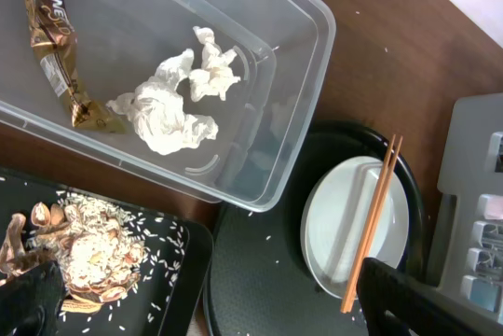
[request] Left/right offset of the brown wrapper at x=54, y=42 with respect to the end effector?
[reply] left by 12.3 centimetres
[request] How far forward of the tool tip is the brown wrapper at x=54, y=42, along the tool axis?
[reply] 18.2 centimetres
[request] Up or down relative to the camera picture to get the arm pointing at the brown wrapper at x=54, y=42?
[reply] up
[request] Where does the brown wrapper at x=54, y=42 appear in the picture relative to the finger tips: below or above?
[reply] above
